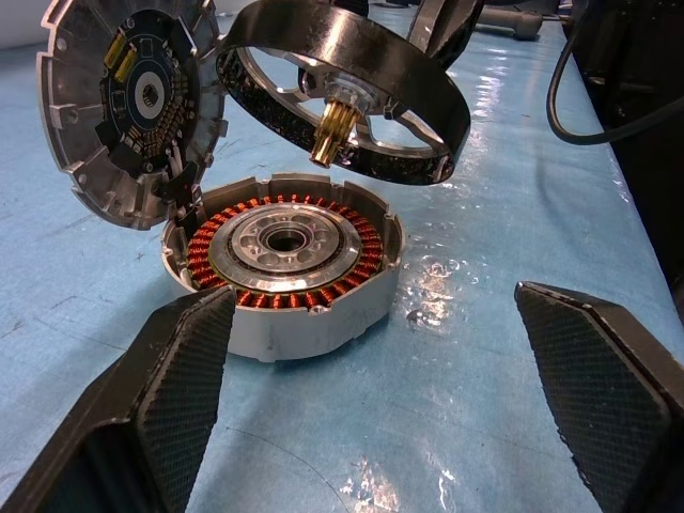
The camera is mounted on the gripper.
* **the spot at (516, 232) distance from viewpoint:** 232 mm
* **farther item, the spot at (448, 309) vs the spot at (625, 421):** The spot at (448, 309)
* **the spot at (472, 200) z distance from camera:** 259 mm
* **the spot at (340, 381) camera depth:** 149 mm
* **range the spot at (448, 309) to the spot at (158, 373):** 137 mm
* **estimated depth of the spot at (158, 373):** 66 mm
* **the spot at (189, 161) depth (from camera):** 172 mm
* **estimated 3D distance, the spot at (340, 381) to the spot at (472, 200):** 158 mm
